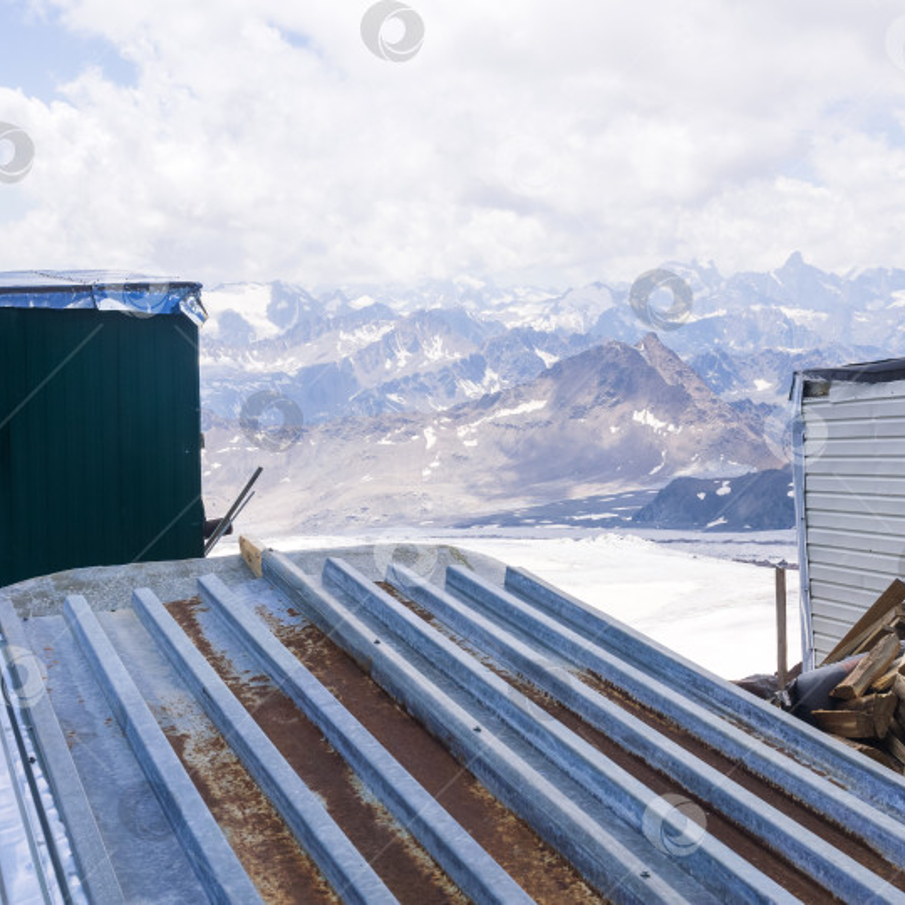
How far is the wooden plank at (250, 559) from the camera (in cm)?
524.0
